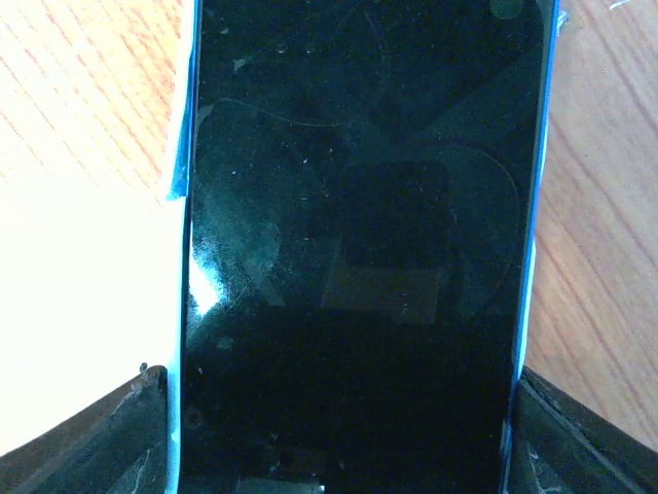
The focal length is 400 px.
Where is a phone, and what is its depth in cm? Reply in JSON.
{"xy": [366, 134], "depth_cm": 8.3}
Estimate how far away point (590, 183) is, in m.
0.10
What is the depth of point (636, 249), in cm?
9.6
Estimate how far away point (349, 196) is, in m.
0.08
